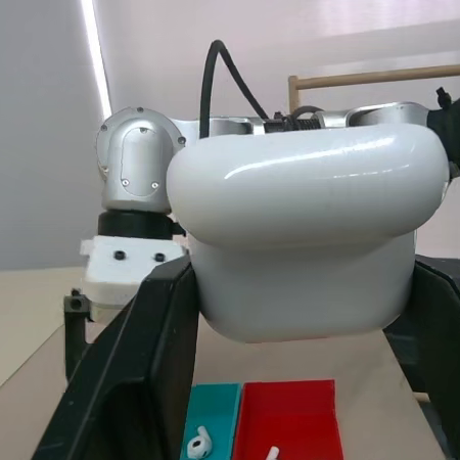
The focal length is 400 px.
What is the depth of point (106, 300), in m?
0.23
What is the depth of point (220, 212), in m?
0.07
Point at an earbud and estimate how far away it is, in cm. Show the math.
Pixel: (198, 447)
Opposite edges: (191, 459), (208, 434)
Size in pixels = sqrt((208 - 191)**2 + (459 - 434)**2) = 30 px
Actual size ~ 2.0 cm
Distance = focal length * actual size / size in pixels = 400 * 2.0 / 30 = 26.7 cm
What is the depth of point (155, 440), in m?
0.07
